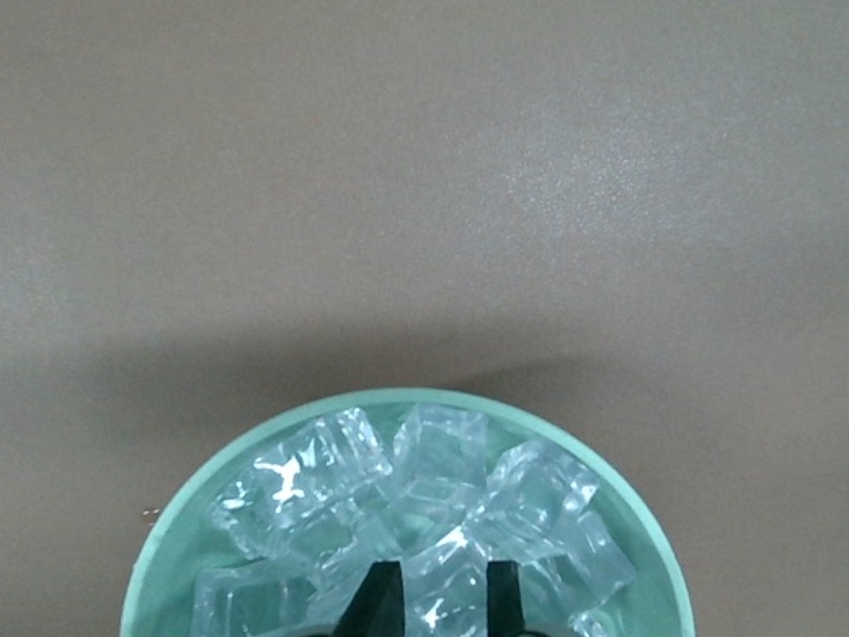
Q: To grab the green bowl at pixel (650, 613), do I steer left or right? Answer in JSON.
A: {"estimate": "right"}
